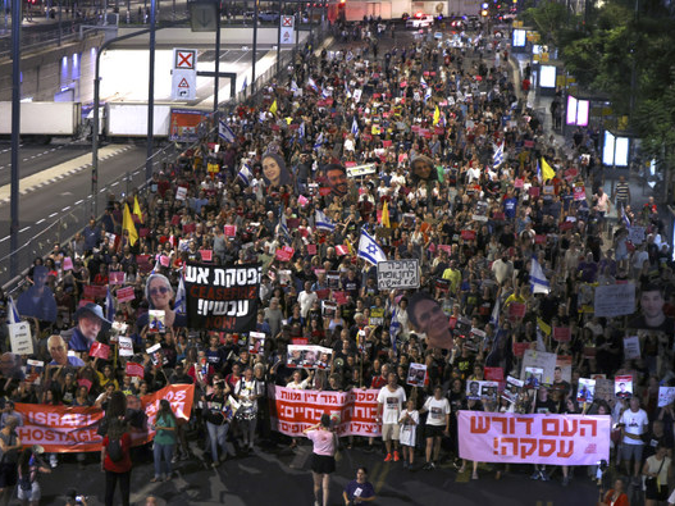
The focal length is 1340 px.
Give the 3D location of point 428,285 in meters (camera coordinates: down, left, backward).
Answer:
(0.68, -1.93, -28.46)

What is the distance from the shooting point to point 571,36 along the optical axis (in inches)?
2141

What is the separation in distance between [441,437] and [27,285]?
39.5ft

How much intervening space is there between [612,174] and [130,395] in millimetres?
26197

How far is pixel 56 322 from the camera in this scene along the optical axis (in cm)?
2705

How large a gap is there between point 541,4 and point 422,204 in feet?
129

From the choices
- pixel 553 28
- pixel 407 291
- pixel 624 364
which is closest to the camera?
pixel 624 364

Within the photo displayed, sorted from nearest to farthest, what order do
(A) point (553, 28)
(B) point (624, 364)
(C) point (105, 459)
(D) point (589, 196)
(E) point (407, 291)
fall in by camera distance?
(C) point (105, 459) → (B) point (624, 364) → (E) point (407, 291) → (D) point (589, 196) → (A) point (553, 28)

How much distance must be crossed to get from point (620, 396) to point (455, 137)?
87.1 ft

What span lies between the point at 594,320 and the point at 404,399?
481 cm

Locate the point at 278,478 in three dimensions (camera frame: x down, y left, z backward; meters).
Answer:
(3.64, 0.95, -21.69)

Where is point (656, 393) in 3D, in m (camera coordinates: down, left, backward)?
(2.31, -5.23, -21.90)

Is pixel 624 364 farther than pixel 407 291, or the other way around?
pixel 407 291

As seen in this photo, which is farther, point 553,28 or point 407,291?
point 553,28

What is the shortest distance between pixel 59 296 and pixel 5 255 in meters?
14.5

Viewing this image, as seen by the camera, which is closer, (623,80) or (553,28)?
(623,80)

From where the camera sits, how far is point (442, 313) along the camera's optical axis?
79.3 feet

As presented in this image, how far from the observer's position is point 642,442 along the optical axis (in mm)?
20939

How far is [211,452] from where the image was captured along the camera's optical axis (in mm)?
22335

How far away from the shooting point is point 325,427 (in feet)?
66.4

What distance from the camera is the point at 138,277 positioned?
94.4 ft

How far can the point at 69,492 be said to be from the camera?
16683mm

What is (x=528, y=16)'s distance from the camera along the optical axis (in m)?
77.6
